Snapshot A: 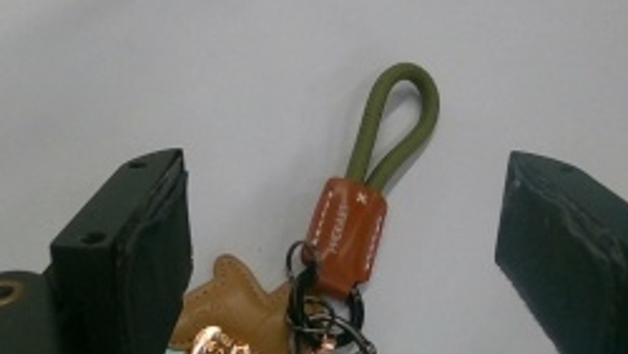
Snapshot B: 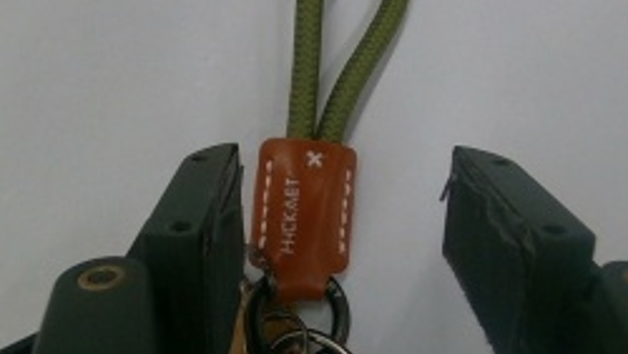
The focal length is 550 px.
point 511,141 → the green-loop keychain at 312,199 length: 60 millimeters
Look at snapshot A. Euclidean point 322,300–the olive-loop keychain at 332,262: 13 millimeters
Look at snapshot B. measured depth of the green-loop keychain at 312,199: 135 millimeters
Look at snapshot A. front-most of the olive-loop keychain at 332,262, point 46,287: point 46,287
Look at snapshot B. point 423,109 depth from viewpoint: 153 millimeters
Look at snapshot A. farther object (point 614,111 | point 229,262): point 614,111
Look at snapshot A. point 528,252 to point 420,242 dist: 106 millimeters
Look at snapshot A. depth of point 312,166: 211 millimeters
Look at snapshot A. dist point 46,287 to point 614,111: 256 millimeters
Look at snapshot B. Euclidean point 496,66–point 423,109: 25 millimeters
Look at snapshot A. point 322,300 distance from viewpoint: 182 millimeters
